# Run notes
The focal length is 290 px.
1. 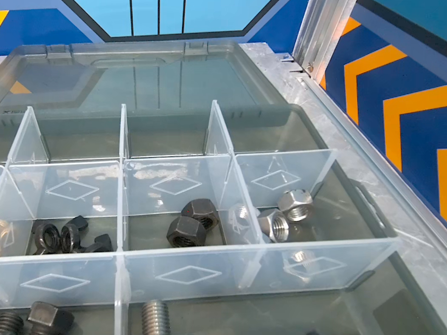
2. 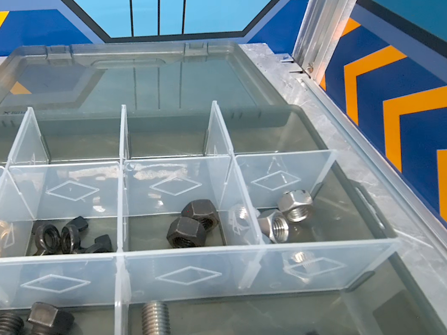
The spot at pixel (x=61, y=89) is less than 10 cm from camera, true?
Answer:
no
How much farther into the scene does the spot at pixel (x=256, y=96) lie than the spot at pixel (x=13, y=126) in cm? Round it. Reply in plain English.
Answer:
About 13 cm.
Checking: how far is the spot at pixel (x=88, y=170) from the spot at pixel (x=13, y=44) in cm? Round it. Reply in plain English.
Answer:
Around 32 cm.
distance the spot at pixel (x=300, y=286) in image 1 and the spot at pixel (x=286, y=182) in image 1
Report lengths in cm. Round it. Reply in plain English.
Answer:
My estimate is 7 cm.
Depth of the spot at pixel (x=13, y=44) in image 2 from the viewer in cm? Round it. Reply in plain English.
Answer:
Close to 36 cm.
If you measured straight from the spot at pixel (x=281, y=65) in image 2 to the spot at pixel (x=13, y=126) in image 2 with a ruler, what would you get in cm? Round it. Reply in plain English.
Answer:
Estimated: 36 cm.
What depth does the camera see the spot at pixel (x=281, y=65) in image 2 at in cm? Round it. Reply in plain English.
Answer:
Approximately 44 cm.
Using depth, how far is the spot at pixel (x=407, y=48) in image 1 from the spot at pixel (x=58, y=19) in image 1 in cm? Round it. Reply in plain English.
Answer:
Approximately 43 cm.
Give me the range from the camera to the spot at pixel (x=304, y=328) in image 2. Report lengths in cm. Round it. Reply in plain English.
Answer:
About 19 cm from the camera.
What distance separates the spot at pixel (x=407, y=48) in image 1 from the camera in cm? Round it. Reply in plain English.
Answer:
The depth is 38 cm.
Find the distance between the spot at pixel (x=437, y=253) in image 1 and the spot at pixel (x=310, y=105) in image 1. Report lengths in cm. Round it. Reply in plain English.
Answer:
~18 cm
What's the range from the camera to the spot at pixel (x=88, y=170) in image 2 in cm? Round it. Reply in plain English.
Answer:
Estimated at 17 cm.
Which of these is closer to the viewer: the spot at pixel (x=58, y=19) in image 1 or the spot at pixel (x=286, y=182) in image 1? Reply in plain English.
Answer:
The spot at pixel (x=286, y=182) in image 1 is in front.
